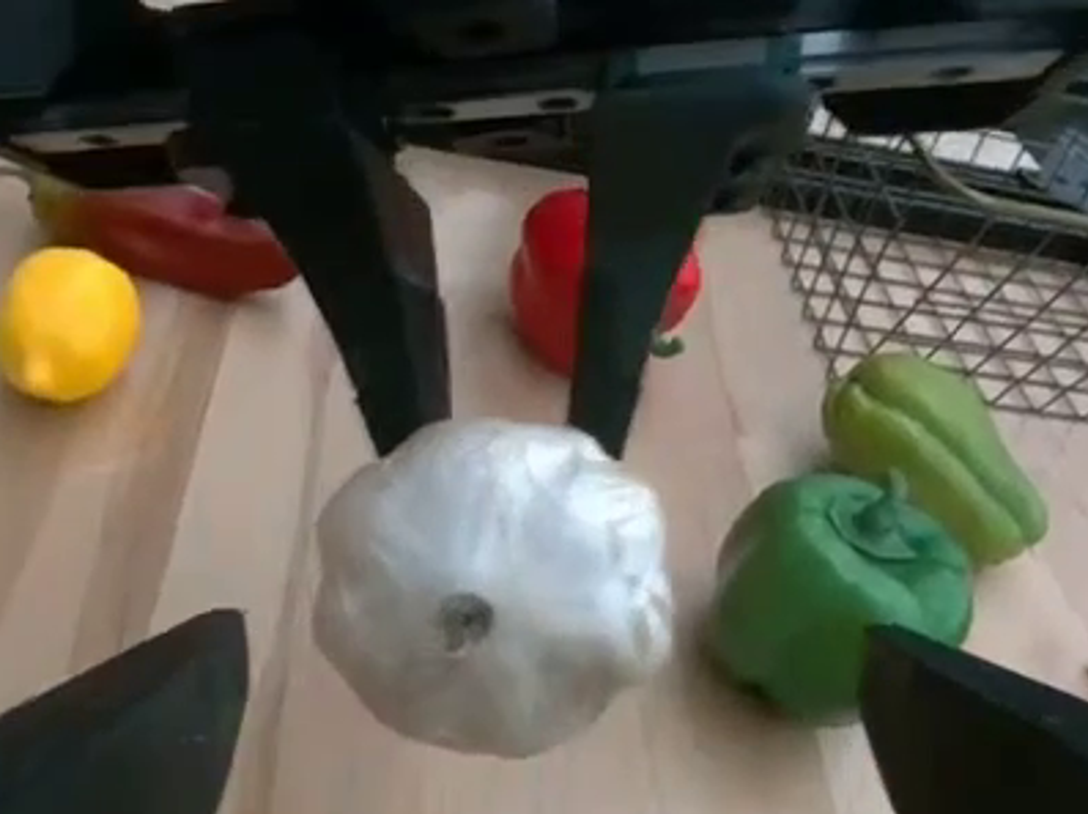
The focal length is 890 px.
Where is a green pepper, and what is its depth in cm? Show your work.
Position in the image: (842, 563)
Edge pixels: (736, 678), (923, 512)
Span in pixels = √((923 − 736)² + (678 − 512)²) = 250 px
Physical span ≈ 8.1 cm
Depth = focal length × physical span ÷ span in pixels = 890 × 8.1 ÷ 250 = 28.8 cm
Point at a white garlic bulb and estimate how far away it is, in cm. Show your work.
Position in the image: (494, 607)
Edge pixels: (321, 577), (668, 597)
Span in pixels = √((668 − 321)² + (597 − 577)²) = 348 px
Physical span ≈ 4.5 cm
Depth = focal length × physical span ÷ span in pixels = 890 × 4.5 ÷ 348 = 11.5 cm
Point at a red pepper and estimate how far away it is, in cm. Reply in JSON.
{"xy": [549, 256], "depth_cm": 38.6}
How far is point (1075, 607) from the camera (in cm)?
38.5
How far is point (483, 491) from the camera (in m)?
0.11
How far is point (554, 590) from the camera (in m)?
0.11
